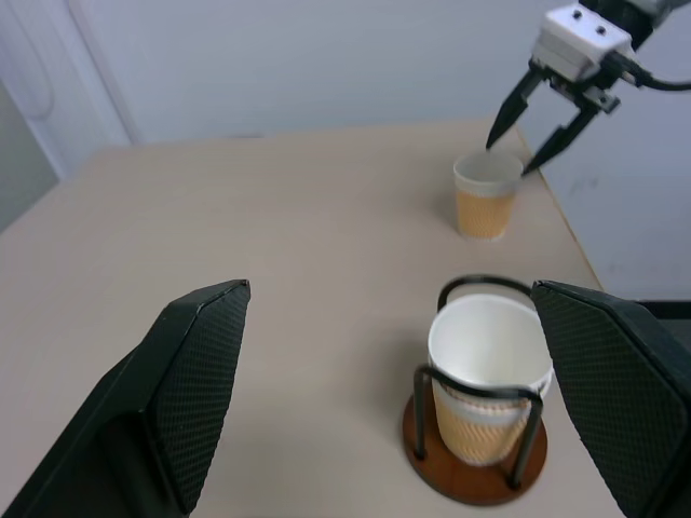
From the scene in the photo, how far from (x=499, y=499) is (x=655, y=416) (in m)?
0.262

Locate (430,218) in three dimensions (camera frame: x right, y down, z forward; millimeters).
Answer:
(102, -53, 522)

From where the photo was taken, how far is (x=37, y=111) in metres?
0.931

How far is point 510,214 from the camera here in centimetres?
46.6

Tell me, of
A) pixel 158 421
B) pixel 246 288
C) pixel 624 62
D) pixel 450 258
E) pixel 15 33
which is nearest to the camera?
pixel 158 421

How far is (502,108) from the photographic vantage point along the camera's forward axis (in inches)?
15.13

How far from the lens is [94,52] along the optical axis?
834mm

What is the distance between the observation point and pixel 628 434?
2.68 inches

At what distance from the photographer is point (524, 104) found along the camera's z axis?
377mm

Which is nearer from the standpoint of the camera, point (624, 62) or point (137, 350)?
point (137, 350)

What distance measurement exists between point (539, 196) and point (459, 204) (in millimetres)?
130

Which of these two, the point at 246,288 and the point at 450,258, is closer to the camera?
the point at 246,288

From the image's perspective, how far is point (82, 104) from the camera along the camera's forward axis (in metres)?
0.907

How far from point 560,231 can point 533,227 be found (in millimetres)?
29

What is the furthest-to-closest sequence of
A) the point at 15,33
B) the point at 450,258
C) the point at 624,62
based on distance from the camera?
the point at 15,33 → the point at 450,258 → the point at 624,62

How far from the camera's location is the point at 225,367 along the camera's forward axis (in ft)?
0.281

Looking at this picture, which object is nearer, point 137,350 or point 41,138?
point 137,350

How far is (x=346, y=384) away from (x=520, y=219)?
11.47 inches

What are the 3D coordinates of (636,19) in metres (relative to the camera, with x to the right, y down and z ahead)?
(0.204, -0.171, 0.296)

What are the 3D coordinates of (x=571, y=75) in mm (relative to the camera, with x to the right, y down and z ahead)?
(154, -129, 289)

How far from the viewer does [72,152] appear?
0.992 m

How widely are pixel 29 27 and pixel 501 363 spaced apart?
3.421ft

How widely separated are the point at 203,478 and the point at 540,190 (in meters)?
0.548
